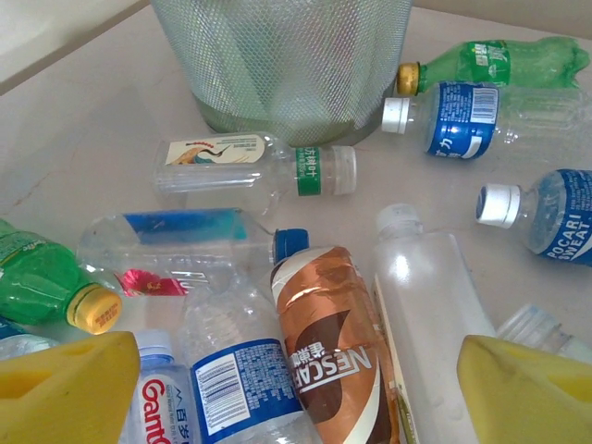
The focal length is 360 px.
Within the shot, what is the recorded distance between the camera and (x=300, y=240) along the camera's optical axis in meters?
0.254

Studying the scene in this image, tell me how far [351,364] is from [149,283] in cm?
15.5

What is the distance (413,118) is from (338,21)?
11.2 centimetres

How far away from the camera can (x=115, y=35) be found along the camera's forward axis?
21.37 inches

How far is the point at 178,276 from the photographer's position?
252 millimetres

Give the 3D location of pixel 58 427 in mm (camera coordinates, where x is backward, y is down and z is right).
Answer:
(-65, 37, -43)

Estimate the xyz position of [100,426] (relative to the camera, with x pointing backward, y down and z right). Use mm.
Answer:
(-78, 45, -42)

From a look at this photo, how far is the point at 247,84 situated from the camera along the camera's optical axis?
0.928 feet

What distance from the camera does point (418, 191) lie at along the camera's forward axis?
1.039 ft

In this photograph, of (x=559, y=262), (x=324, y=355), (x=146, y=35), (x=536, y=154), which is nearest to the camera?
(x=324, y=355)

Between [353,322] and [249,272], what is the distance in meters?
0.078

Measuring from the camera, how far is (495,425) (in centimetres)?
7.9

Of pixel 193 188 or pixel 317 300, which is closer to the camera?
pixel 317 300

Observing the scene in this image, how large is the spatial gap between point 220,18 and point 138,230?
15.6 cm

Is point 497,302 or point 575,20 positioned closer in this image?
point 497,302

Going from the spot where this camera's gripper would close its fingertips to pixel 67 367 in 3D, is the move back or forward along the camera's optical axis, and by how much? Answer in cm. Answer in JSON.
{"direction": "back", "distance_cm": 2.3}

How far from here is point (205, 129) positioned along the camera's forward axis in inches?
15.53

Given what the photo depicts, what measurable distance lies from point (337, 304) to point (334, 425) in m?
0.060

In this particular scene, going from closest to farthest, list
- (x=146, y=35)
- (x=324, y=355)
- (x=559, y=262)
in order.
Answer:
(x=324, y=355)
(x=559, y=262)
(x=146, y=35)

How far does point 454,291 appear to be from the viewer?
0.675 feet

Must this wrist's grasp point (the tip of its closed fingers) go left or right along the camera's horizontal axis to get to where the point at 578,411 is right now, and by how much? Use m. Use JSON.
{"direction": "right", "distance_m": 0.045}

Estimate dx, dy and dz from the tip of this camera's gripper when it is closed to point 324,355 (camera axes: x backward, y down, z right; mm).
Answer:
(-97, 37, 14)

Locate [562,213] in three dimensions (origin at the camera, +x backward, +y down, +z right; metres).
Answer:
(-0.228, -0.006, 0.170)

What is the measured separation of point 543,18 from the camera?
1.489 feet

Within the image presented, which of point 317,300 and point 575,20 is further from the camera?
point 575,20

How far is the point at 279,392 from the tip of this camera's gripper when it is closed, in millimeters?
112

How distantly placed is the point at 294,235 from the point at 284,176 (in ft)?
0.174
